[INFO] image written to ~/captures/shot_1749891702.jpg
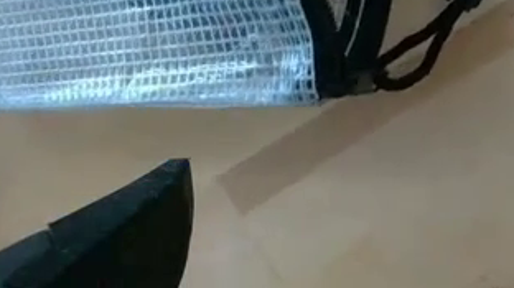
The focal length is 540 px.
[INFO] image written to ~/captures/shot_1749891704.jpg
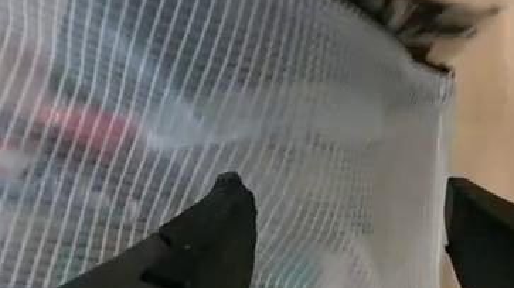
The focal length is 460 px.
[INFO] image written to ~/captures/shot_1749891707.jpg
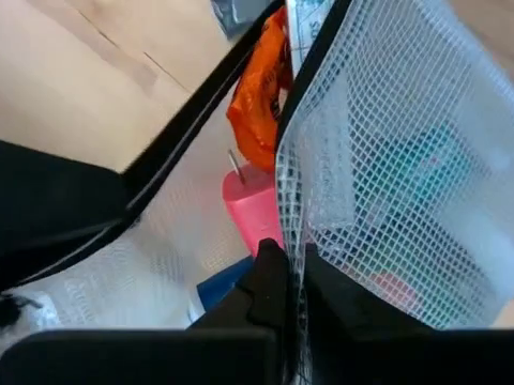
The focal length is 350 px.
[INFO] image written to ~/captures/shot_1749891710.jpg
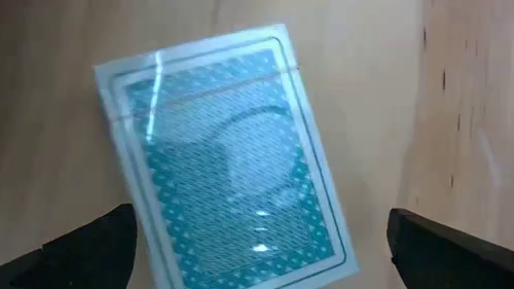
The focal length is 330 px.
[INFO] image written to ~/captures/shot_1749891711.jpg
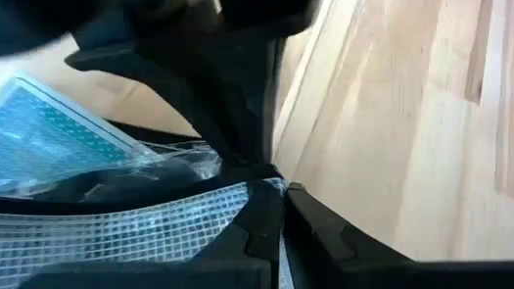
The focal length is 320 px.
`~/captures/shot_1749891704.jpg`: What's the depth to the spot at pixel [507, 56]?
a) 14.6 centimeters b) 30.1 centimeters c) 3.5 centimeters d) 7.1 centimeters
b) 30.1 centimeters
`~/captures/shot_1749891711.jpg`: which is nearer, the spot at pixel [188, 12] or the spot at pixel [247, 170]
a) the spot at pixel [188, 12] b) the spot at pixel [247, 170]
a) the spot at pixel [188, 12]
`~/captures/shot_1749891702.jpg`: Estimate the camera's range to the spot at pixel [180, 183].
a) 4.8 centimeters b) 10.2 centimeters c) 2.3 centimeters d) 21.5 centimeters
b) 10.2 centimeters
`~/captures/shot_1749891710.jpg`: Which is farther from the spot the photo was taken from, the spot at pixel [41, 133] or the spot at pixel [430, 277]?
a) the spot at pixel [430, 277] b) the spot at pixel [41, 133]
b) the spot at pixel [41, 133]
